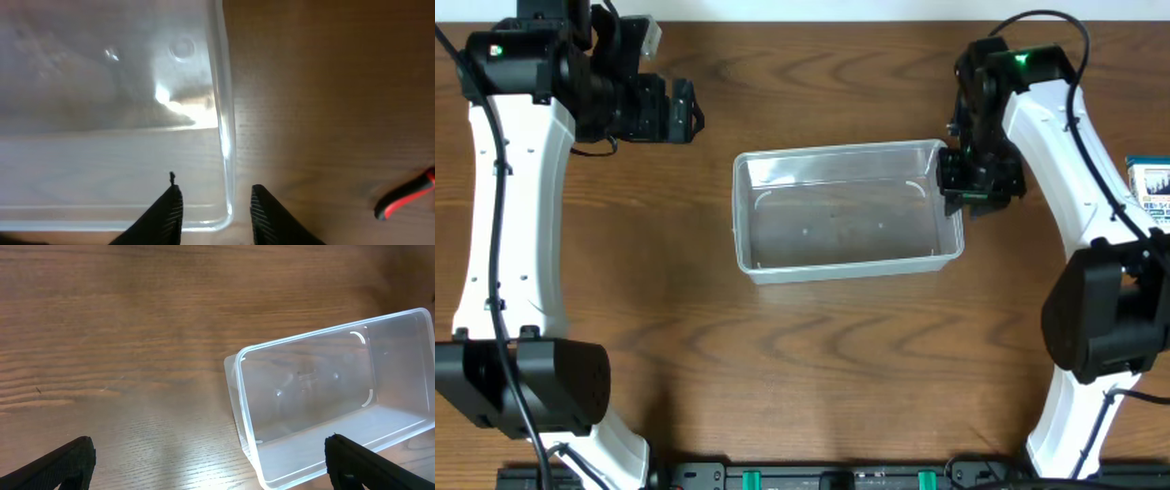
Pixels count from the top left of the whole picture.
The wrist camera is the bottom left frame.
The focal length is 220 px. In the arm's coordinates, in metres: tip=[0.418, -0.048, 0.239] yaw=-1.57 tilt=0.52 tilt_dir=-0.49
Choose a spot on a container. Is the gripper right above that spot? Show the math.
Container: pixel (319, 392)
Spot straight below the gripper: (175, 389)
Offset right in the image ≈ 0.257 m
Offset up in the image ≈ -0.010 m
Image right, in the arm's axes = (cos(yaw), sin(yaw)) = (cos(-1.57), sin(-1.57)) = (0.001, -1.000)
Image up, in the arm's axes = (-sin(yaw), cos(yaw)) = (1.000, 0.001)
Move = offset right * image right + offset up * image up = 0.257 * (0.001, -1.000) + (-0.010) * (1.000, 0.001) = (-0.010, -0.257) m
New position = tip + move = (0.418, -0.048) + (-0.010, -0.257) = (0.408, -0.305) m
Length of the move = sqrt((-0.010)^2 + (-0.257)^2) = 0.257 m
Lined up (within 0.02 m)? 0.257 >= 0.02, so no
